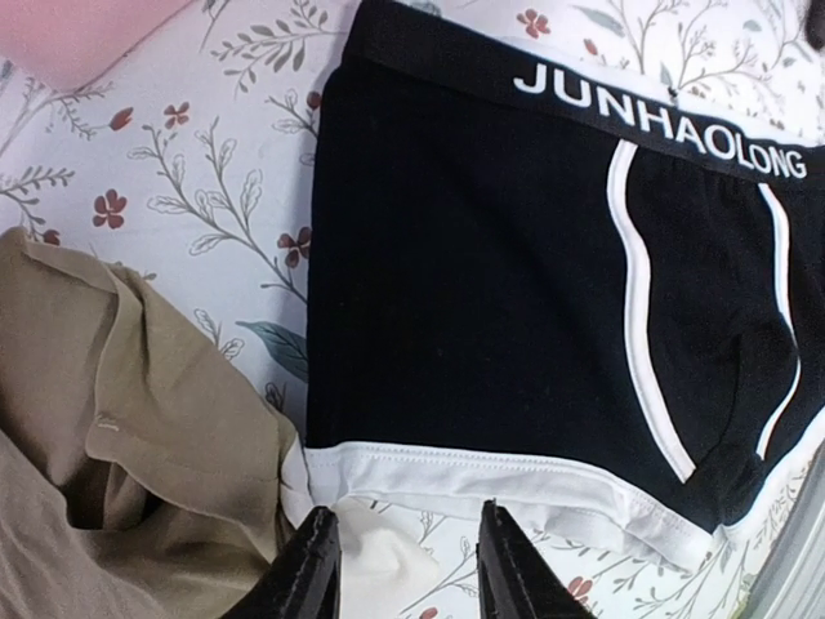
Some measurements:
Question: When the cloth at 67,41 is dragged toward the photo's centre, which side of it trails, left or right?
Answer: left

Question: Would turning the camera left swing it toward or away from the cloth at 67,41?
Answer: toward

